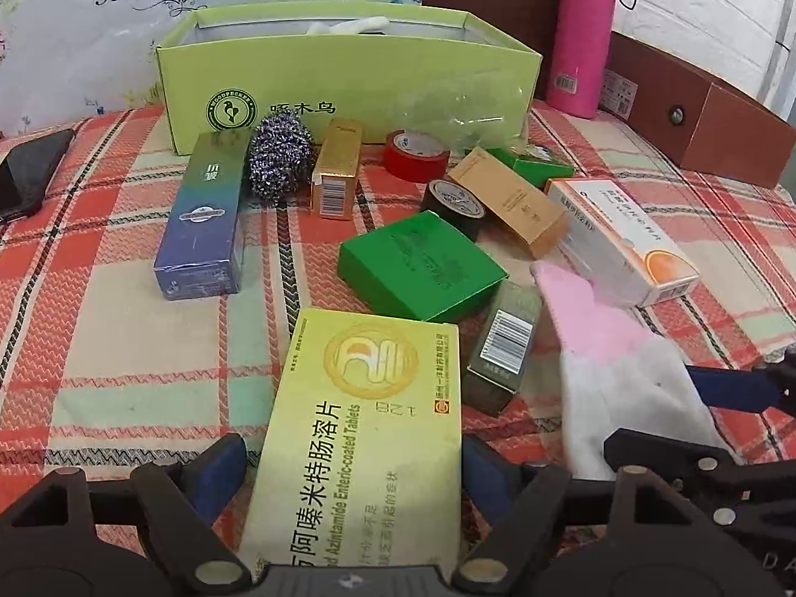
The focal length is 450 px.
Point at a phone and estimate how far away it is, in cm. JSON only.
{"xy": [19, 180], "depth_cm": 27.2}
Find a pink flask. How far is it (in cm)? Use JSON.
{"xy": [580, 38], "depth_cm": 35.7}
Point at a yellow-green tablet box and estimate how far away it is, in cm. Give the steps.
Pixel: (366, 425)
Edge pixels: (264, 439), (461, 442)
Size in the image = √((461 - 264)² + (442 - 439)²) = 197 px
Actual size ≈ 6.3 cm
Distance = focal length × actual size / size in the image = 450 × 6.3 / 197 = 14.4 cm
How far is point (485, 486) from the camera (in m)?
0.116
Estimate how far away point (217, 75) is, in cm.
25.6
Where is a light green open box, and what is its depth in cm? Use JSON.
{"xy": [351, 69], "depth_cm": 26.7}
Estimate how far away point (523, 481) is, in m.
0.102
